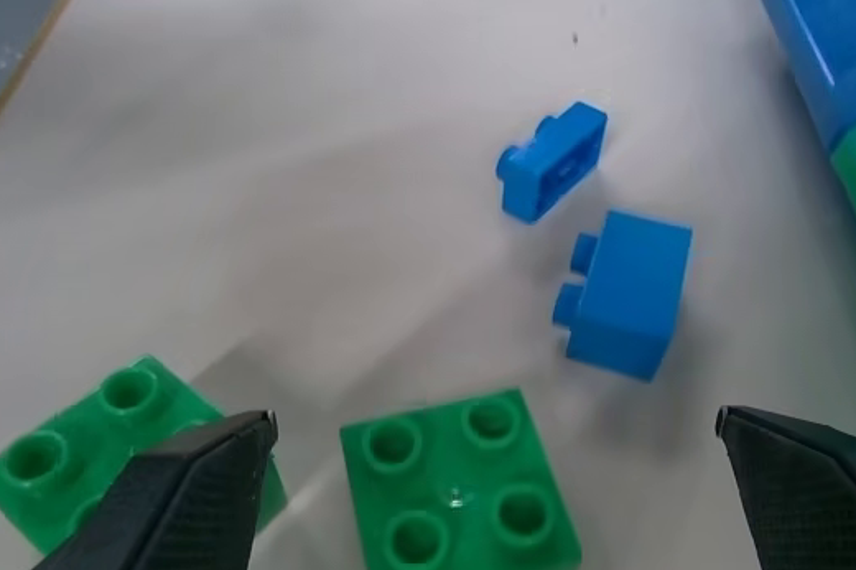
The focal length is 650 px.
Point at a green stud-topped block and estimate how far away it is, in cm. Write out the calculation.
Pixel: (466, 531)
Edge pixels: (361, 535), (555, 487)
Span in pixels = √((555 - 361)² + (535 - 487)²) = 200 px
True span ≈ 3.1 cm
Distance from the camera = focal length × true span / span in pixels = 650 × 3.1 / 200 = 10.1 cm
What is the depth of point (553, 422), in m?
0.131
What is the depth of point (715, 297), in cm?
14.7
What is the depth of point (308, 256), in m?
0.156
